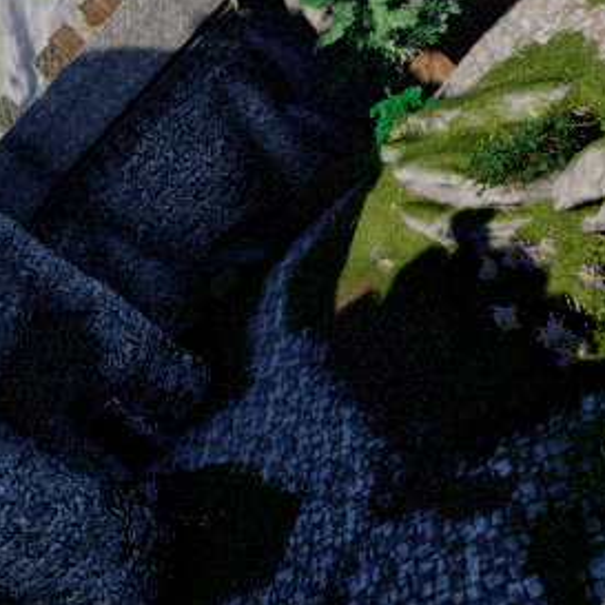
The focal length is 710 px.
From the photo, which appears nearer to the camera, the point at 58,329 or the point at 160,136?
the point at 58,329

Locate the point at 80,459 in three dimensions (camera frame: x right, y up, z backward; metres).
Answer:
(-6.78, -4.82, -20.52)

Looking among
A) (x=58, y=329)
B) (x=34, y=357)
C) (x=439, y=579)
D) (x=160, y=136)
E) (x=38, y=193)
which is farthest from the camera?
(x=160, y=136)

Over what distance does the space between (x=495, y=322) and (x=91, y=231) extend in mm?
18698

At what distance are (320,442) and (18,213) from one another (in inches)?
622

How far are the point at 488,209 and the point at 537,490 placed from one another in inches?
344

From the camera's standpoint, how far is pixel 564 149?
55.1ft

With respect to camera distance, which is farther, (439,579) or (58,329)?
(58,329)

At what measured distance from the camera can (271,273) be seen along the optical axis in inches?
1166

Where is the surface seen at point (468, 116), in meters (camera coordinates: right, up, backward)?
(4.28, 4.67, -20.79)

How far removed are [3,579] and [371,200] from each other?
669 inches

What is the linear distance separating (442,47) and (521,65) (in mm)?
7828

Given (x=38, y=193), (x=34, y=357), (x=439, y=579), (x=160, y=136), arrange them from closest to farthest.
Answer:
1. (x=439, y=579)
2. (x=34, y=357)
3. (x=38, y=193)
4. (x=160, y=136)

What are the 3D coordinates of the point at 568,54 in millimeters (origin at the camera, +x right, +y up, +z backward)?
(6466, 5872, -20029)

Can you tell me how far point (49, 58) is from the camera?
3241cm

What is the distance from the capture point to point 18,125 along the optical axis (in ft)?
93.2

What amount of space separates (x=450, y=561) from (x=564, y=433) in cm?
319

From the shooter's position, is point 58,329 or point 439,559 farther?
point 58,329

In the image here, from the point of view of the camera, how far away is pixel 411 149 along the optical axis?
22023 mm

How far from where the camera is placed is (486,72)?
2326 centimetres

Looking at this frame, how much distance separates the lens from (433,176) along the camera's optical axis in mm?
19739

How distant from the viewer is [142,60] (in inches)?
1176

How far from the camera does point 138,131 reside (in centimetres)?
3064
